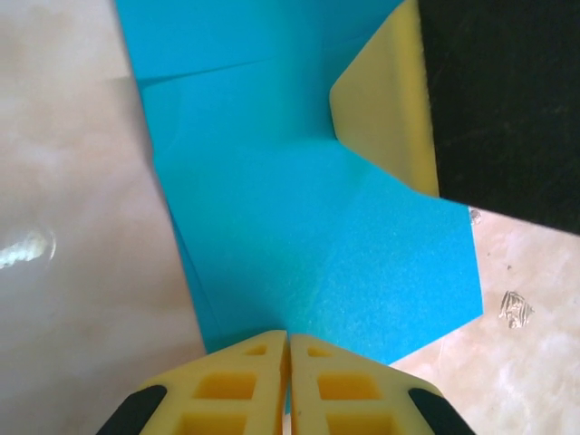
(1) How far would my fingertips travel in a straight line to get to the thin cyan-blue paper sheet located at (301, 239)?
Solution: About 2.9 centimetres.
